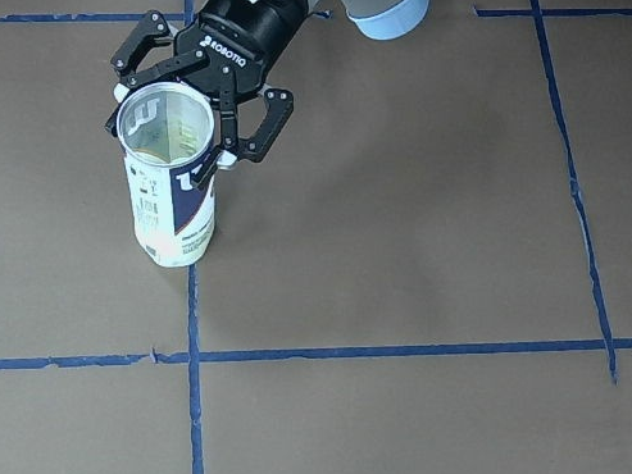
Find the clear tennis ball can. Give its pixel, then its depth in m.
(166, 128), 0.760 m
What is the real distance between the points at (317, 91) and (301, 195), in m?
0.127
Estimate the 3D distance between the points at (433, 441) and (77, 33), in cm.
57.3
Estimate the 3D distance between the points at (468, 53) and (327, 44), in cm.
16.1
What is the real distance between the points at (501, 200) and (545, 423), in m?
0.236
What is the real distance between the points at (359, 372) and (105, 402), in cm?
23.9
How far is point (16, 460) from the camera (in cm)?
78.8
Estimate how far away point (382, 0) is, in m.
0.799
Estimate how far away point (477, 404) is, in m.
0.829
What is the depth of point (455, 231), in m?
0.902
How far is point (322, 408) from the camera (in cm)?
82.0
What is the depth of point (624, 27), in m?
1.018
